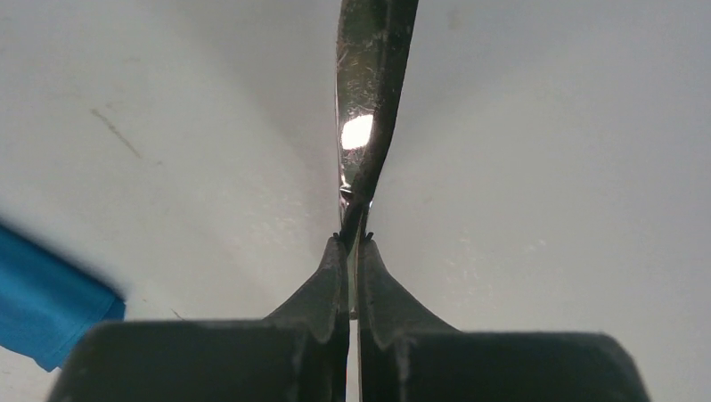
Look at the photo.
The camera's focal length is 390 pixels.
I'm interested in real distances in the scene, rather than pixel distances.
What's the distance between the spot at (167,55) and the spot at (639,137)? 173 mm.
What is the distance between the spot at (709,64) and the spot at (487,219), measured point to point? 90 mm.
Is the spot at (167,55) farther from the camera than the spot at (143,250)? No.
depth of the spot at (487,219) 171 mm.
